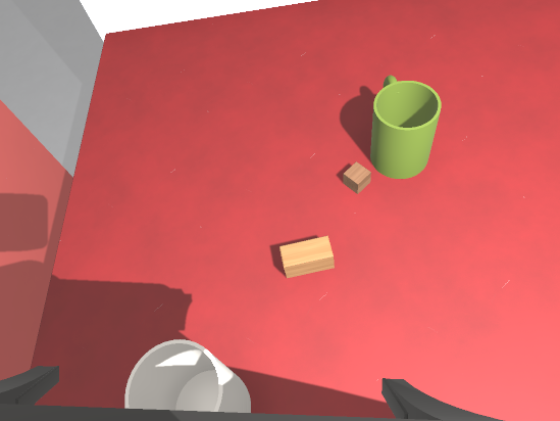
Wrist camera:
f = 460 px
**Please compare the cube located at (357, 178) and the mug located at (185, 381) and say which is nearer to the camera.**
mug

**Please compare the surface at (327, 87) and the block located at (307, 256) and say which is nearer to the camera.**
block located at (307, 256)

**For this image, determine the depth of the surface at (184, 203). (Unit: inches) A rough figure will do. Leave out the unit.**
22

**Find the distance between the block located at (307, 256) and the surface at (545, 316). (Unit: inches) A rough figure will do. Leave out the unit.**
9

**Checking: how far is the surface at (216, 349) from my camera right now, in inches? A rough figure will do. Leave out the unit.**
19

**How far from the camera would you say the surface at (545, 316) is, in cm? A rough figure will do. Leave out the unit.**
45

